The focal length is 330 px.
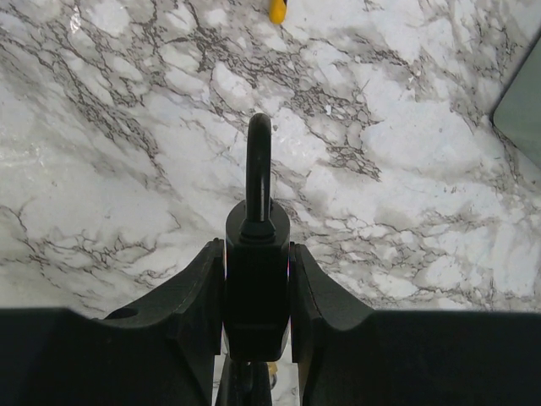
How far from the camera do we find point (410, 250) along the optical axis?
0.37m

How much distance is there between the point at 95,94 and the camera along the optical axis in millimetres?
221

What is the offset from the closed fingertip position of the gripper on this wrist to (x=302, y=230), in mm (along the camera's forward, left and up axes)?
(166, -34, -3)

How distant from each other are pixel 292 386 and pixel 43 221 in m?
0.31

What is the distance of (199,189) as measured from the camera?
26.8cm

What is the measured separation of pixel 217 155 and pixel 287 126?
6.3 cm

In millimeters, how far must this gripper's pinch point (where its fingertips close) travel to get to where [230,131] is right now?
139

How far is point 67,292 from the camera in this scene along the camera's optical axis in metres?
0.26

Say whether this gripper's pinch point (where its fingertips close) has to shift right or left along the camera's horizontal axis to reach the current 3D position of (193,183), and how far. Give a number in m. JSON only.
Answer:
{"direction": "left", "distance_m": 0.057}

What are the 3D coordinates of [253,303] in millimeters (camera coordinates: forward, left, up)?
(119, 7, -34)

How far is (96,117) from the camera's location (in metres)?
0.23

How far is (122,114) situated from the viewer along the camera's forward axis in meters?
0.23

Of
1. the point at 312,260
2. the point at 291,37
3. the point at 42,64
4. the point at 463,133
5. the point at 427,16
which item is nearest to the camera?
the point at 312,260

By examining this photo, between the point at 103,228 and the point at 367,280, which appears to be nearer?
the point at 103,228

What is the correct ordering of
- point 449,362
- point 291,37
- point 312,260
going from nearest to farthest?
point 449,362, point 312,260, point 291,37

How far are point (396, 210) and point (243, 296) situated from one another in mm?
270

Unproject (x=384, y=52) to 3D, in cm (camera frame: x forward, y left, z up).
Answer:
(28.2, -9.5, 13.2)

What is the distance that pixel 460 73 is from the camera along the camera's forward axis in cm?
31.6

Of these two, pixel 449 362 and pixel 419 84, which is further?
pixel 419 84

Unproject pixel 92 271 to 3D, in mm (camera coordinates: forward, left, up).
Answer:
(261, 143, -51)

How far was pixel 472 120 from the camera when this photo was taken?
13.42 inches

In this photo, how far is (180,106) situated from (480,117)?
0.30 m

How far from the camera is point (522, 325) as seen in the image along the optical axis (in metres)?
0.03

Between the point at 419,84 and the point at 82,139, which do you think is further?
the point at 419,84

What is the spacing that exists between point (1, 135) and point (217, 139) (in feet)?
0.46

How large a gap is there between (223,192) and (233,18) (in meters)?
0.13

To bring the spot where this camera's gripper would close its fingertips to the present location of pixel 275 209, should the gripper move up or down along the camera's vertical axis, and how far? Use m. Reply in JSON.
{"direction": "up", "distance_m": 0.018}
